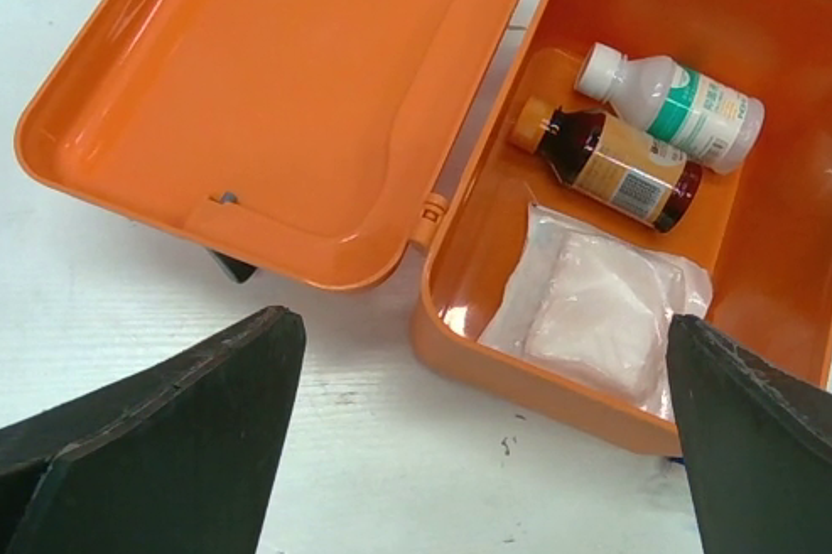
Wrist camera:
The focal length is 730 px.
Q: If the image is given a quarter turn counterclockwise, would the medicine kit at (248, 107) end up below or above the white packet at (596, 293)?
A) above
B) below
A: B) below
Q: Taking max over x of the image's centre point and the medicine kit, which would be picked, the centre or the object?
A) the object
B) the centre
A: B) the centre
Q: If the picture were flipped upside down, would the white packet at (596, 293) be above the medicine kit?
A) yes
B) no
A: A) yes
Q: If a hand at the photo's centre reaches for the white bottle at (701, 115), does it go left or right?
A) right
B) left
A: A) right
